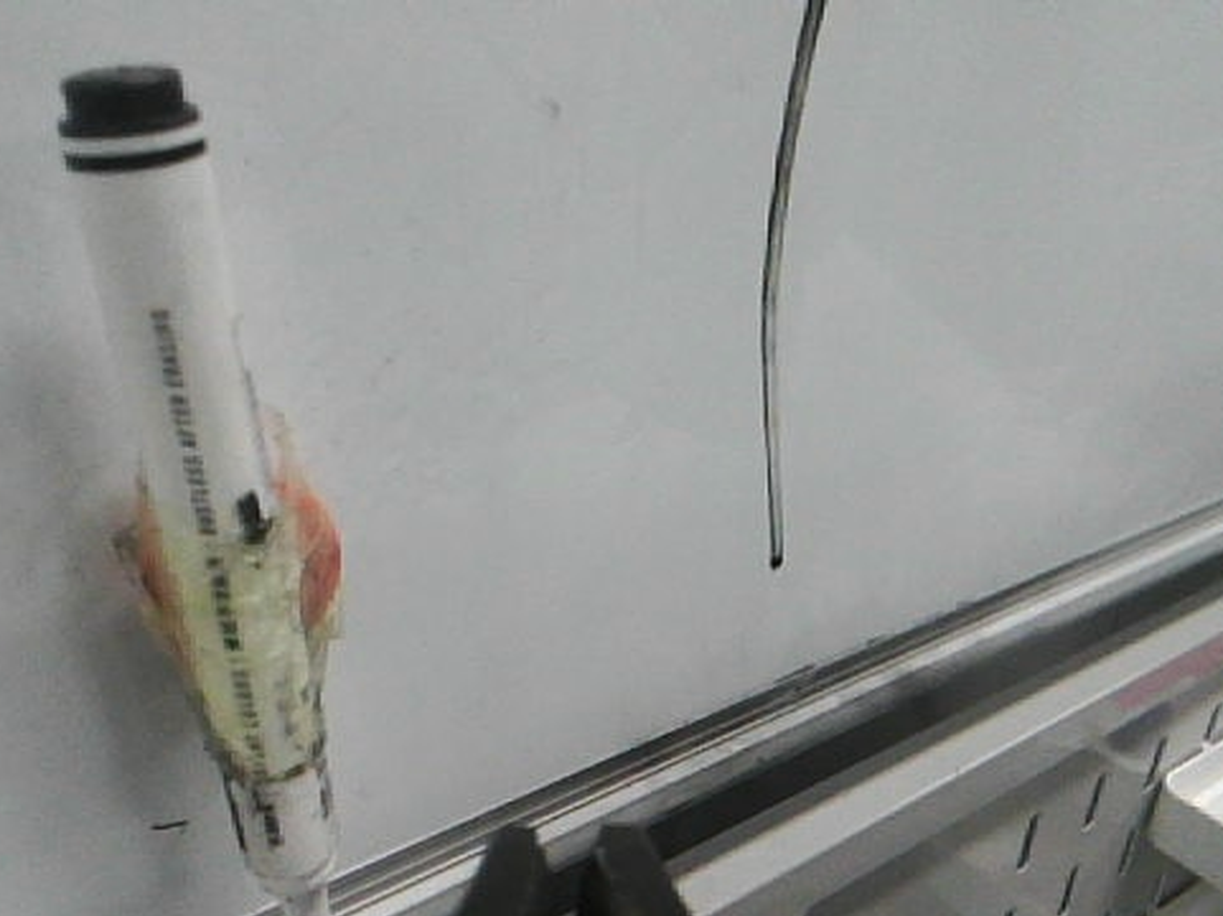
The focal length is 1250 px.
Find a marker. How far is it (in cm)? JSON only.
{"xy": [217, 520], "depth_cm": 15.3}
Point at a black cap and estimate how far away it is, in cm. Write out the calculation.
Pixel: (138, 100)
Edges: (67, 101), (186, 101)
Apparent size = 186 − 67 = 119 px
Real size ≈ 1.2 cm
Distance = focal length × real size / apparent size = 1250 × 1.2 / 119 = 12.6 cm
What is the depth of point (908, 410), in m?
0.268
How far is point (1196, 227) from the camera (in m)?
0.313
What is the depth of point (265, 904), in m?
0.214
